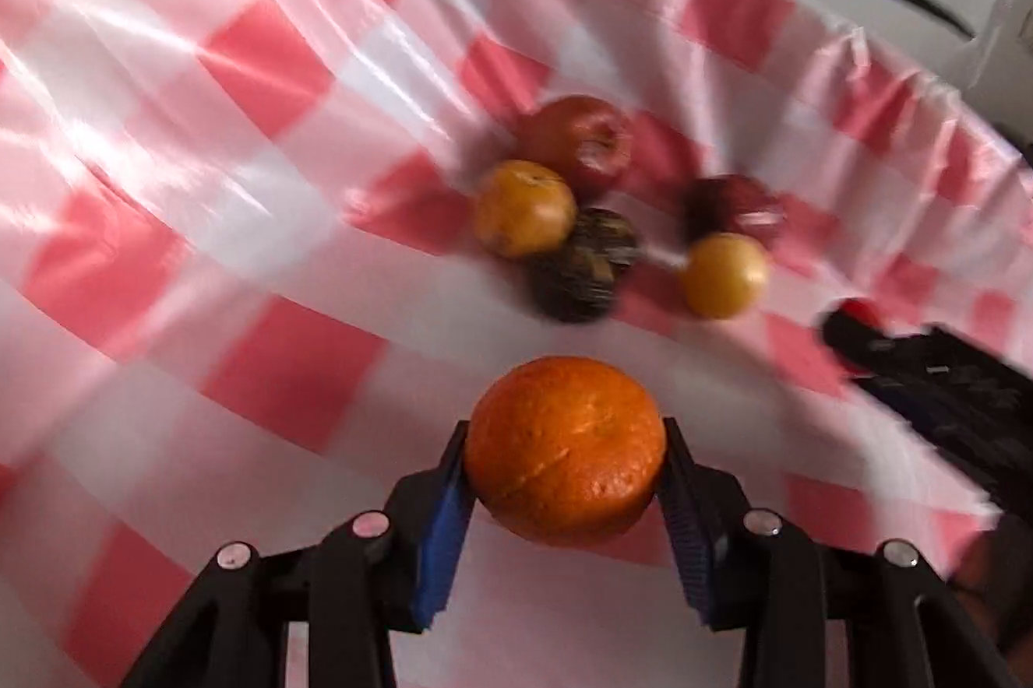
Prompt: Width across the orange fruit at x=564, y=451, please. Measure in metres. Round it.
Response: About 0.04 m.

Prompt: Checking: how far is the apple at x=577, y=135 from my camera right now, in metres? Round it.
Response: About 0.23 m.

Prompt: Along the viewing direction, how far away is the orange fruit at x=564, y=451, in metres? Round it.
Response: About 0.09 m.

